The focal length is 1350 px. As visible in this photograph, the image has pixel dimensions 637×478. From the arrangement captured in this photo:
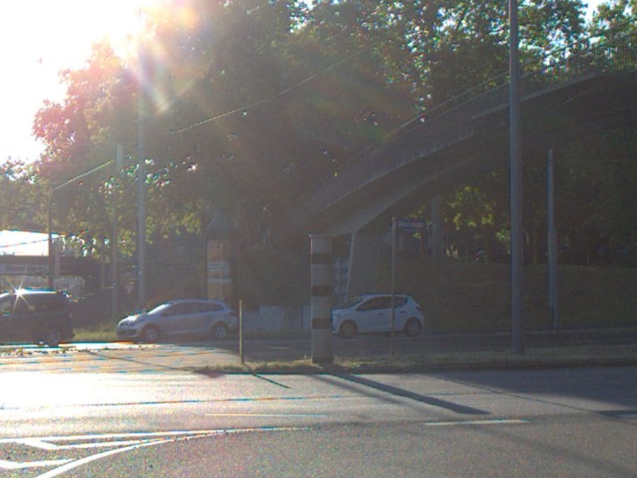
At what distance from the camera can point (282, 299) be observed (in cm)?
7087

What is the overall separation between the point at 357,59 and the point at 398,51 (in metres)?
7.40

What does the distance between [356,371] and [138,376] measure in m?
4.23

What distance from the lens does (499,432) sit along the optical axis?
51.1 ft

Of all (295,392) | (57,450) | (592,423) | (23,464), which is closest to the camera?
(23,464)

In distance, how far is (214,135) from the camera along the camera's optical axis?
69459mm

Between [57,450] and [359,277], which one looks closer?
[57,450]

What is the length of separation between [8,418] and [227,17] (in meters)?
57.6

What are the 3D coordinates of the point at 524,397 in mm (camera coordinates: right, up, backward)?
(3066, -2260, -20752)

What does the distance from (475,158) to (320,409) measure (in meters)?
32.1

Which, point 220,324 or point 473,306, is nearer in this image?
point 220,324

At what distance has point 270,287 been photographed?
69.5m

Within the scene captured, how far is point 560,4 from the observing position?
70.5 m

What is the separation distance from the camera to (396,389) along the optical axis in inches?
858

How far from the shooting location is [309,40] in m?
74.9

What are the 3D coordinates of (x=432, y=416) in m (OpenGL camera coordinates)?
(1.44, -2.14, -17.37)

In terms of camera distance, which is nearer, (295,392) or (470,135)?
(295,392)

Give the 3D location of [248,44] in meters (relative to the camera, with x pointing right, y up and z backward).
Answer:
(-3.76, 9.89, -72.65)

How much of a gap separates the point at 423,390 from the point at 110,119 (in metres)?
51.8

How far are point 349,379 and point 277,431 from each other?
8553mm

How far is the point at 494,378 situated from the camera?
2437 cm

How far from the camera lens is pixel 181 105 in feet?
231

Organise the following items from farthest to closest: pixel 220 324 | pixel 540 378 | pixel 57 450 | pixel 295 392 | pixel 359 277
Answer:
1. pixel 359 277
2. pixel 220 324
3. pixel 540 378
4. pixel 295 392
5. pixel 57 450
